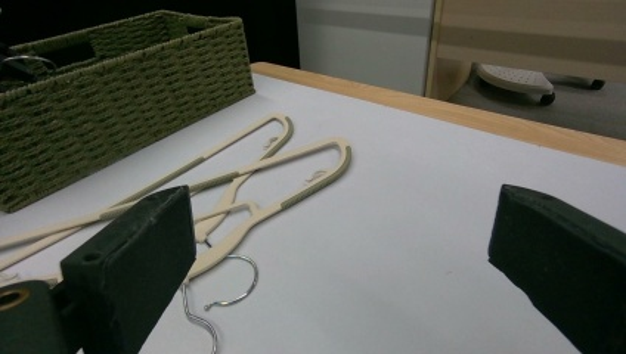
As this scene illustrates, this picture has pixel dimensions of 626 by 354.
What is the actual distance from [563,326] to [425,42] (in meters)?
1.526

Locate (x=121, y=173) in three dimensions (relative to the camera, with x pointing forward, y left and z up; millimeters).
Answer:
(405, 242, 4)

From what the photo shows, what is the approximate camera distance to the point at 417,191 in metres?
0.325

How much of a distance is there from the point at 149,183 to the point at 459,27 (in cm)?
137.2

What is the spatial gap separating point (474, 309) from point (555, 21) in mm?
1304

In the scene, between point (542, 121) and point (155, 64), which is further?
point (542, 121)

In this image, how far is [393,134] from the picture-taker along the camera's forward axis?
41.1cm

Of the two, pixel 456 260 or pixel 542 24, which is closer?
pixel 456 260

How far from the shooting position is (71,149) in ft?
1.247

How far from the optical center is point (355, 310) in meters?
0.232

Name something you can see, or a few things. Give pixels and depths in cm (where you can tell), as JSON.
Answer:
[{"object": "hangers", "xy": [281, 183]}, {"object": "basket", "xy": [126, 67], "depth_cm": 39.6}]

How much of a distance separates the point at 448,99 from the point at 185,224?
1895mm

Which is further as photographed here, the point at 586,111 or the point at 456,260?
the point at 586,111

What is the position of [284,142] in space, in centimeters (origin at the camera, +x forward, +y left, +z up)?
(41.8, 3.7, 4.5)

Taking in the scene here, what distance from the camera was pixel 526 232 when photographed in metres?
0.080

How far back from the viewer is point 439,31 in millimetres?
1369

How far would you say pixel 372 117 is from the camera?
1.481ft

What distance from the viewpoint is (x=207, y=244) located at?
0.969ft
